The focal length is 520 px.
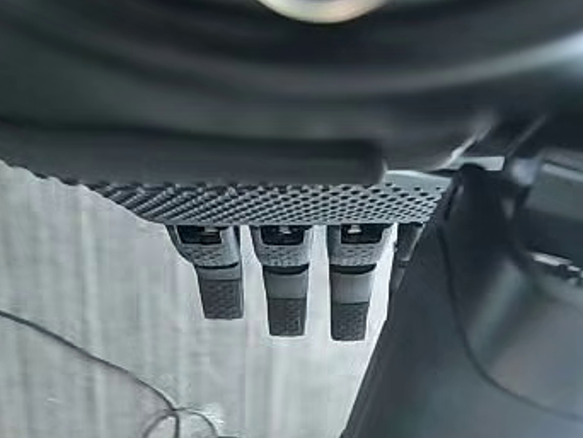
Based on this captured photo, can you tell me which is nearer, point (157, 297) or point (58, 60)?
point (58, 60)

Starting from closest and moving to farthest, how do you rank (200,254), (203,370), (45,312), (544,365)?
(544,365)
(200,254)
(45,312)
(203,370)

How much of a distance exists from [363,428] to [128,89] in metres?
0.056

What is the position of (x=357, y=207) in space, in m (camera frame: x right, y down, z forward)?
(0.013, -0.002, 0.100)

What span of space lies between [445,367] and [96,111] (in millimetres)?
51

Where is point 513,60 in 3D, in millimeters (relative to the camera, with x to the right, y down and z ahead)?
(21, -15, 52)

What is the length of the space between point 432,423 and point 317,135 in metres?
0.040

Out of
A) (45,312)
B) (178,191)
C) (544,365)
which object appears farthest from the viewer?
(45,312)

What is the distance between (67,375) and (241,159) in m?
0.798

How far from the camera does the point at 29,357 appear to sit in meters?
0.709

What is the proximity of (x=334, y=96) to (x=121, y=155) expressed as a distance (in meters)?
0.029

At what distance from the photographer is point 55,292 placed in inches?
28.39

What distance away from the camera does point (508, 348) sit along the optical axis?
0.058 metres

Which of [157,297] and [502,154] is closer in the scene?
[502,154]

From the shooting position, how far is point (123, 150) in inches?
2.64

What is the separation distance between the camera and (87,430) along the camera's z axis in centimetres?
79.6

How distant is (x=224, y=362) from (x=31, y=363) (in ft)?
1.224

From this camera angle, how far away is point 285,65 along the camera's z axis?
0.180ft

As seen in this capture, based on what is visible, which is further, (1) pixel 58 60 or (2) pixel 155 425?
(2) pixel 155 425

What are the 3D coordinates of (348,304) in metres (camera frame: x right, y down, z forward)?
(0.021, 0.031, 0.183)

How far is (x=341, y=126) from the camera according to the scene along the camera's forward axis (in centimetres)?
6.0

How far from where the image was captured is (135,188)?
8.9 centimetres

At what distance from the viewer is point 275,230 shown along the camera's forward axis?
0.504 feet
